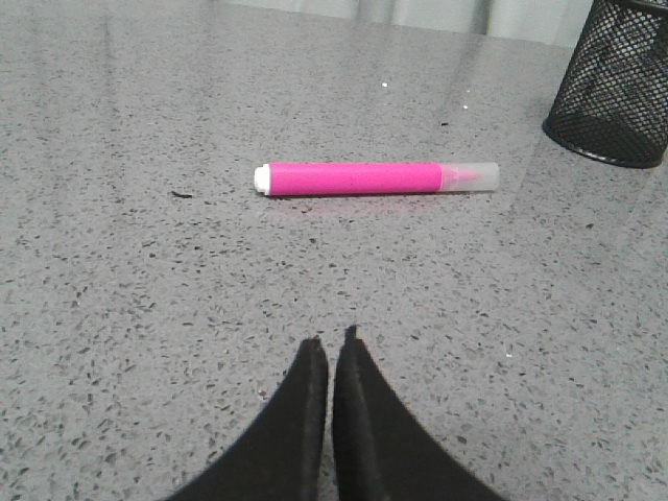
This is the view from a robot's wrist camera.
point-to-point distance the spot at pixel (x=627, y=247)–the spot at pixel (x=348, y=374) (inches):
8.1
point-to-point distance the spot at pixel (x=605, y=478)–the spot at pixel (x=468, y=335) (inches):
2.3
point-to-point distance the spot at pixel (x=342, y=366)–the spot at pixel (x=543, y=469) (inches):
3.4
